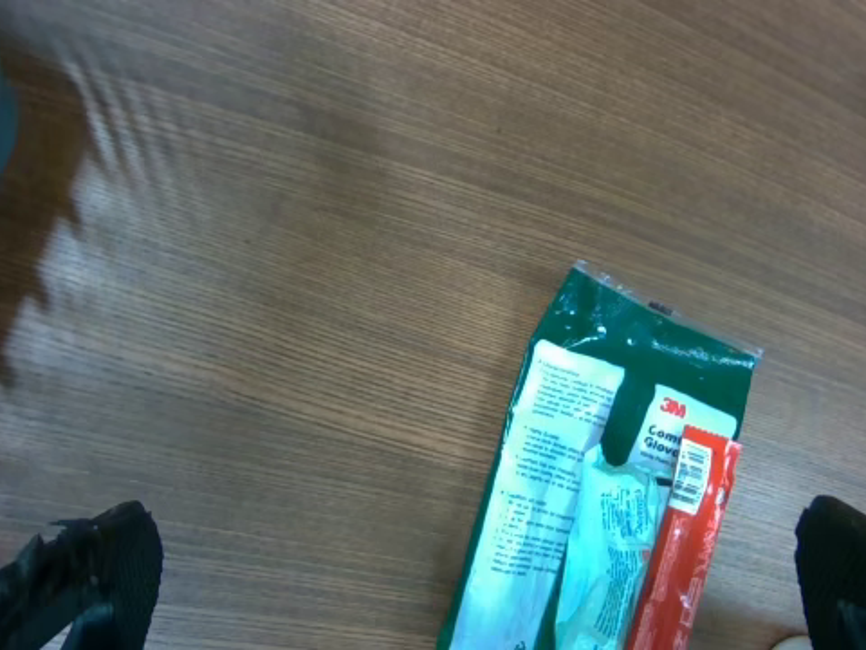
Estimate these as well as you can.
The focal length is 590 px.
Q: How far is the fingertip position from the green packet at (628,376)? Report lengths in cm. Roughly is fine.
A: 23cm
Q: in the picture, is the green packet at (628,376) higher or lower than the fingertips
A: Higher
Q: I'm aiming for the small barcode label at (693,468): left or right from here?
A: Right
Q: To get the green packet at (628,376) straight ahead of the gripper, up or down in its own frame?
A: Down
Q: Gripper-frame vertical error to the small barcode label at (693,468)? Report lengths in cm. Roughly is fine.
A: 11cm down
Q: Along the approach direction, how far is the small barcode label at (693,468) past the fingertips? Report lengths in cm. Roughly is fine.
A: 15cm
